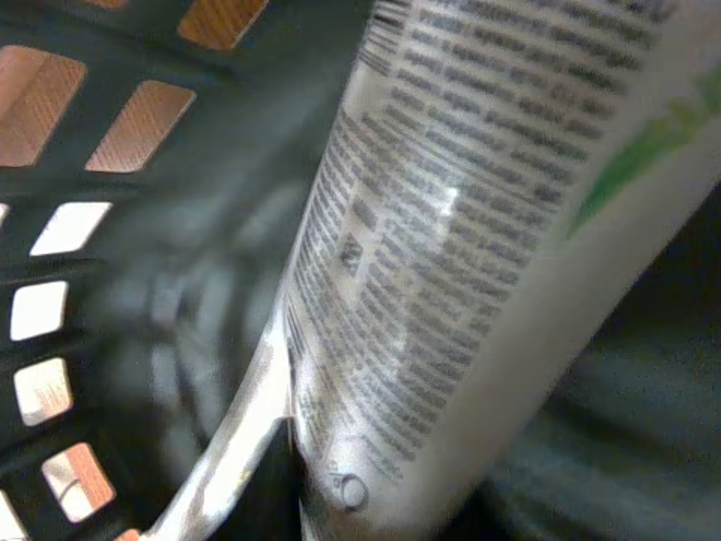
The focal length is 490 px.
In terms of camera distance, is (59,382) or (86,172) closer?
(86,172)

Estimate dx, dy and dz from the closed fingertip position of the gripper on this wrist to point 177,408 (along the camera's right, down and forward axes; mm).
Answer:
(-53, 8, 52)

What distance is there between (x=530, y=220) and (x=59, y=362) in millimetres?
137

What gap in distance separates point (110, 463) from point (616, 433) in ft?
0.45

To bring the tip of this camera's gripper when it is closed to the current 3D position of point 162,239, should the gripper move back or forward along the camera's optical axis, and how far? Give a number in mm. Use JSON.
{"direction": "forward", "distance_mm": 35}

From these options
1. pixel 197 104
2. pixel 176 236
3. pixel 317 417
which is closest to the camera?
pixel 317 417

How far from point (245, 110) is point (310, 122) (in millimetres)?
14

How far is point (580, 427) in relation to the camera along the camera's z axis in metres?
0.10

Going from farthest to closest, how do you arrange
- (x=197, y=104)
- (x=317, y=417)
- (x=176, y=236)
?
(x=176, y=236) > (x=197, y=104) > (x=317, y=417)

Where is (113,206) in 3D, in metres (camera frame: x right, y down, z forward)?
(-0.060, -0.015, 0.116)

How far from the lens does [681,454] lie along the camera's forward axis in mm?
91

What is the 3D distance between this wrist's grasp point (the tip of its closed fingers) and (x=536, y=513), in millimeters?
46

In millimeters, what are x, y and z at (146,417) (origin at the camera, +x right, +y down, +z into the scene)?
(-67, 46, 150)

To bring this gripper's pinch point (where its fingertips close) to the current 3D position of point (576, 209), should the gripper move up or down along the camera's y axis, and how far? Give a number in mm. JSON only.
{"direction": "up", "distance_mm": 41}

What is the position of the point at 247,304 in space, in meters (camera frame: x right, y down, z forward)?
(-0.030, 0.009, 0.129)

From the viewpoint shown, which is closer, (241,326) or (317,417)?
(317,417)

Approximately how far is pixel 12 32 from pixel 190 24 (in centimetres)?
2.7

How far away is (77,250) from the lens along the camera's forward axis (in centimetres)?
12.3

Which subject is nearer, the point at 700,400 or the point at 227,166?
the point at 700,400

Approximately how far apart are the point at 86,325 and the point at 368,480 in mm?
109

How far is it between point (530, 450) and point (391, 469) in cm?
4.6

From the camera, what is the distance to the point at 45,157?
9.1cm

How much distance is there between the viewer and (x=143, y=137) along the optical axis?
0.10 m

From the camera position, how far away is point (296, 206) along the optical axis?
4.56 inches

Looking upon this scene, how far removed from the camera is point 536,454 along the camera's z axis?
0.10 m

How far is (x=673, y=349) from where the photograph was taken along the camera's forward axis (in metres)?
0.09

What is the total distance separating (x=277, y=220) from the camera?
119mm
